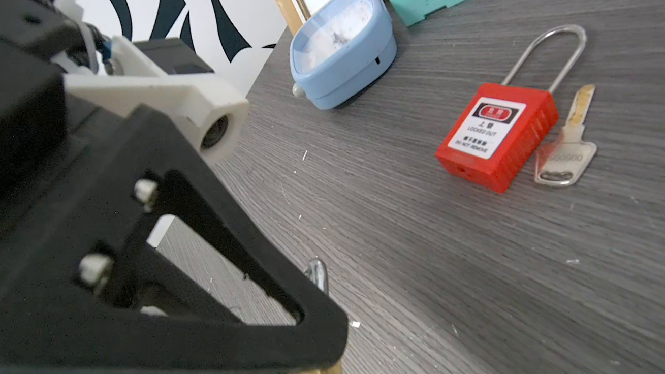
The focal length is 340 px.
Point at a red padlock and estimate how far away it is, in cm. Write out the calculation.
Location: (509, 116)
Edges: (493, 83), (551, 126)
Span in pixels = sqrt((551 - 493)^2 + (126 - 83)^2) = 72 px
True span ≈ 3.6 cm
Depth = focal length * true span / span in pixels = 340 * 3.6 / 72 = 17.0 cm
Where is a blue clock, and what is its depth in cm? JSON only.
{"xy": [343, 47], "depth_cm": 27.1}
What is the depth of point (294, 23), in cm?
39.3
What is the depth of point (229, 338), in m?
0.08
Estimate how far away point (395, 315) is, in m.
0.19
